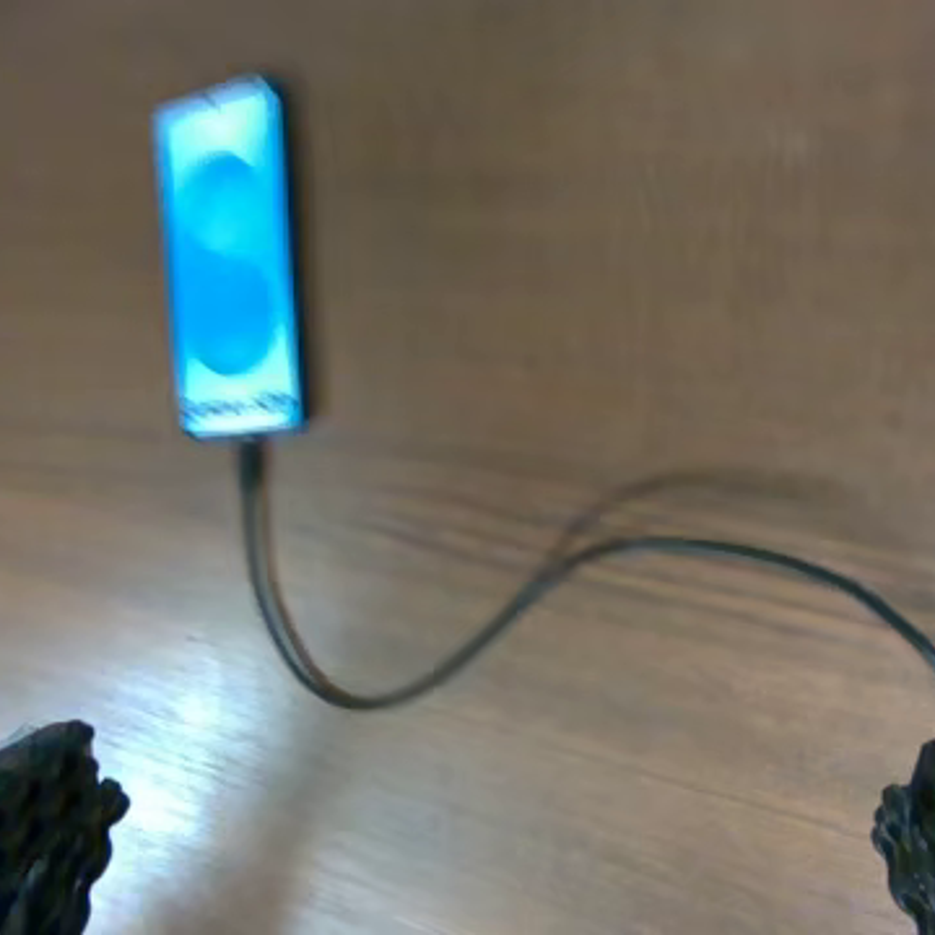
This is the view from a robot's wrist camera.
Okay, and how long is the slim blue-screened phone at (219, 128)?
6.4 in
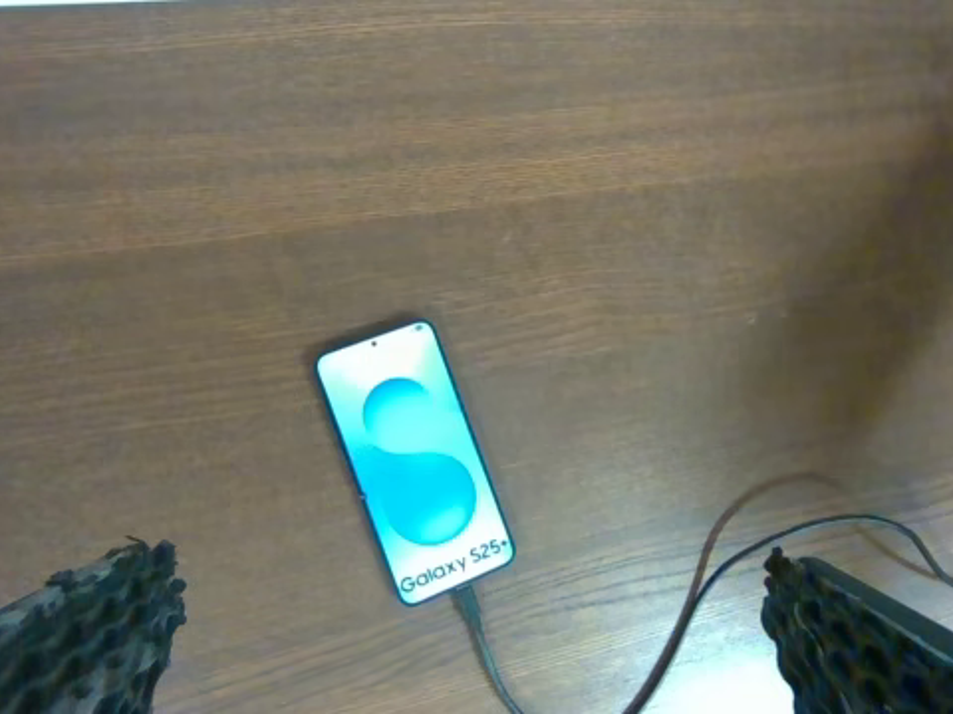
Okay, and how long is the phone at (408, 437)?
6.2 in
